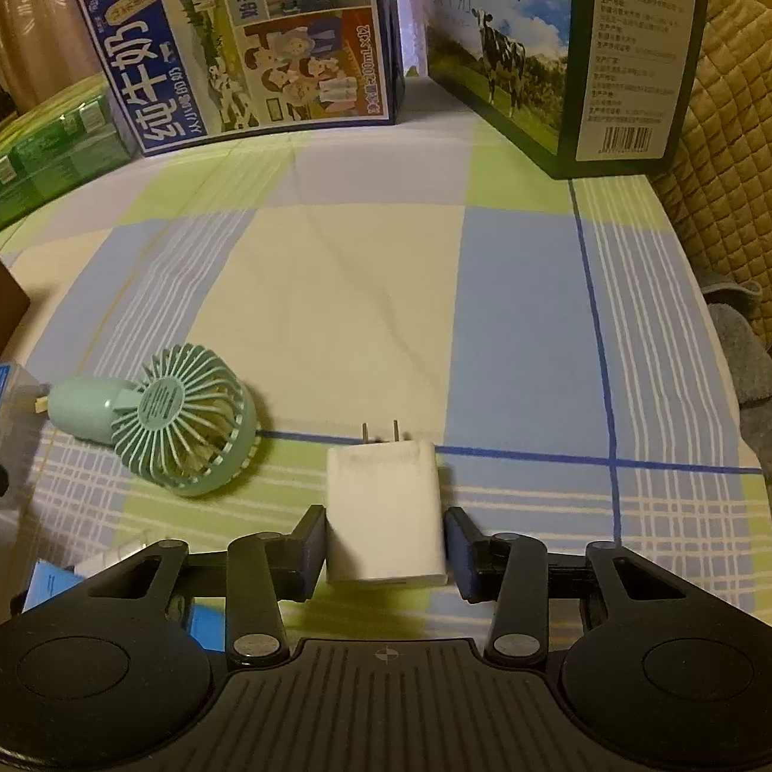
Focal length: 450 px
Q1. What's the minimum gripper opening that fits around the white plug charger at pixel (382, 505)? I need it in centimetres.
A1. Something like 3.6 cm.

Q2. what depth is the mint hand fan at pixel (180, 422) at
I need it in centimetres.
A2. 16.6 cm or so.

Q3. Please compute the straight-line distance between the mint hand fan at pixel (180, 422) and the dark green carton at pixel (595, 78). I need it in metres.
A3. That's roughly 0.317 m.

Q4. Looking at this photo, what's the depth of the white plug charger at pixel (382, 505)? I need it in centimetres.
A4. 13.7 cm from the camera.

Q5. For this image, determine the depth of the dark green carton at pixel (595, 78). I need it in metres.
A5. Close to 0.207 m.

